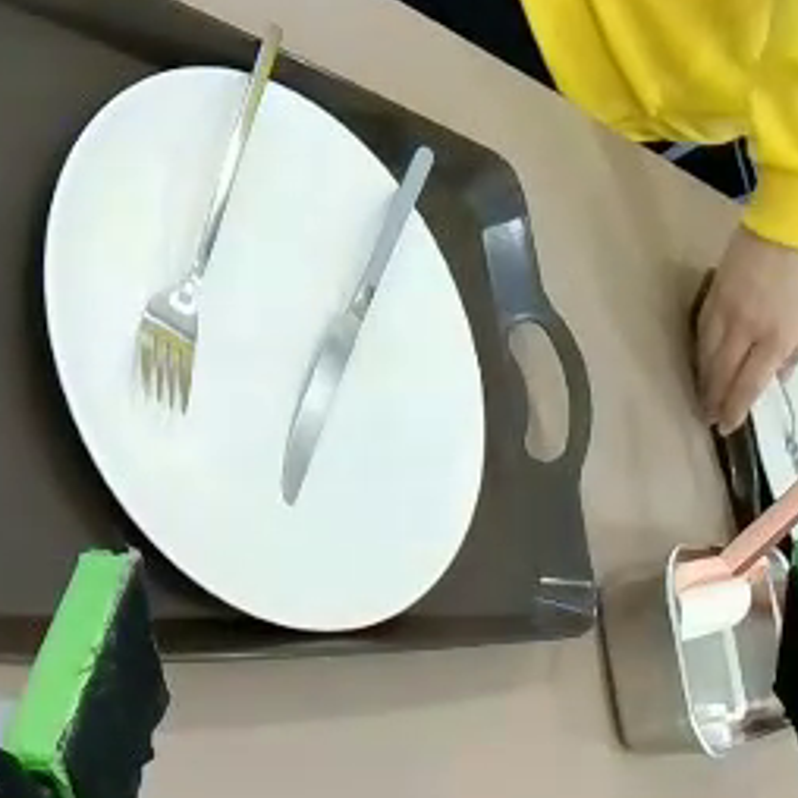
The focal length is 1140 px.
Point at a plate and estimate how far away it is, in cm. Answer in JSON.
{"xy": [375, 526], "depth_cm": 50.0}
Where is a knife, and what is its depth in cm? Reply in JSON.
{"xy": [318, 391], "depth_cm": 50.4}
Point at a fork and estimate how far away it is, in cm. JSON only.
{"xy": [164, 337], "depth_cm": 45.1}
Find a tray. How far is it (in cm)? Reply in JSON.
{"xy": [32, 36], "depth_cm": 45.7}
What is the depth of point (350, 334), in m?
0.530
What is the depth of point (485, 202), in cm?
67.7
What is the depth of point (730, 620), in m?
0.678
